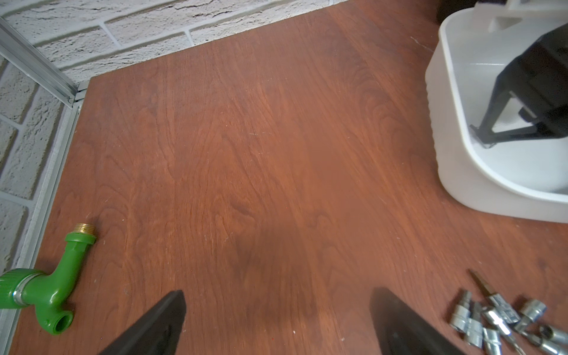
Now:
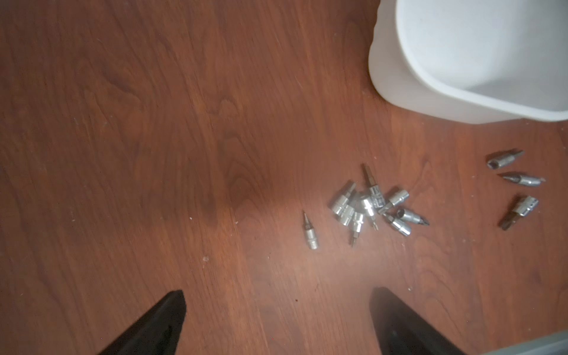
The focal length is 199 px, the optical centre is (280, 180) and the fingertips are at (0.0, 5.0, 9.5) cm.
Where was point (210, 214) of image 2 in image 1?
[314, 327]
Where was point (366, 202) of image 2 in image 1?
[493, 315]
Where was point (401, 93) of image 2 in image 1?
[488, 200]
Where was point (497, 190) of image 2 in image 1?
out of view
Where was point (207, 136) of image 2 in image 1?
[308, 246]
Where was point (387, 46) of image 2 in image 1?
[462, 168]
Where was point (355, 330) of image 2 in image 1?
out of view
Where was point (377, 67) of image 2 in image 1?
[453, 183]
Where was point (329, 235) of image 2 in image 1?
out of view
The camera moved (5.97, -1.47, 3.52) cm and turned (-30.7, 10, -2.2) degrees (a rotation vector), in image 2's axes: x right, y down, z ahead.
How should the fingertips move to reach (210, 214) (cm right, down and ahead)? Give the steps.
In image 1: (314, 327)
Lens distortion: small
Without the rotation = (314, 327) rotated by (30.7, -10, 2.2) degrees = (272, 200)
Parallax in x = 272 - 210 = 62 px
Pixels from centre = 272 - 280 = -8 px
Depth = (focal length * move right - pixels from centre * move ahead) / parallax = (199 * 5.97 - (-8) * 3.52) / 62 = (1188.03 - (-28.16)) / 62 = 1216.19 / 62 = 19.6 cm
Right of the camera: about -6.9 cm
Down from the camera: about 3.1 cm
From the fingertips = (right, down, depth) - fingertips = (-6.9, 3.1, 19.6) - (0.0, 5.0, 9.5) = (-6.9, -1.9, 10.1) cm
Is that point where the fingertips would close? no
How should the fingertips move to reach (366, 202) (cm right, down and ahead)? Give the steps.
In image 1: (493, 315)
Lens distortion: small, but non-square pixels can throw off triangulation
Depth: about 19.4 cm
Right of the camera = (x - centre x) * depth / focal length = (366 - 280) * 19.4 / 199 = 8.4 cm
Down from the camera = (y - centre y) * depth / focal length = (202 - 180) * 19.4 / 199 = 2.1 cm
From the fingertips = (right, down, depth) - fingertips = (8.4, 2.1, 19.4) - (0.0, 5.0, 9.5) = (8.4, -2.9, 9.9) cm
Is that point where the fingertips would close? no
